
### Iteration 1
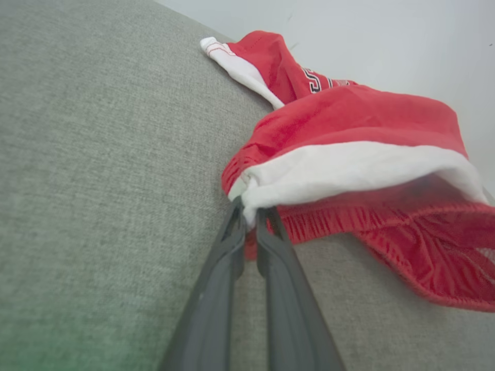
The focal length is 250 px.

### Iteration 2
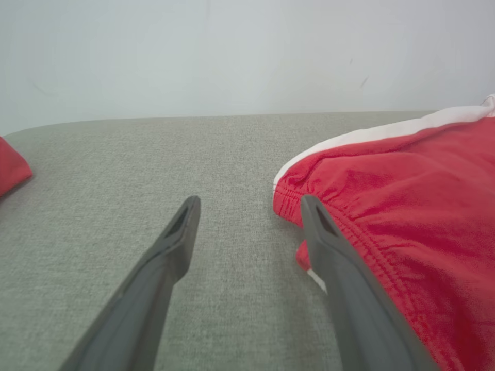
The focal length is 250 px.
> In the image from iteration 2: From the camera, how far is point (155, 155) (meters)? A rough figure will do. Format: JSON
{"estimate_m": 0.25}
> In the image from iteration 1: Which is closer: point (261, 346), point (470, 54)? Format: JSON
{"estimate": "point (261, 346)"}
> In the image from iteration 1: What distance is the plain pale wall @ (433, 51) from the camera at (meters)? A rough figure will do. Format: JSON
{"estimate_m": 0.52}
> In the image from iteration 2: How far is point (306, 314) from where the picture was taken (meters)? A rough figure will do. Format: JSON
{"estimate_m": 0.12}
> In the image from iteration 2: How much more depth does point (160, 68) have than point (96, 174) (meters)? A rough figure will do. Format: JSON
{"estimate_m": 0.22}
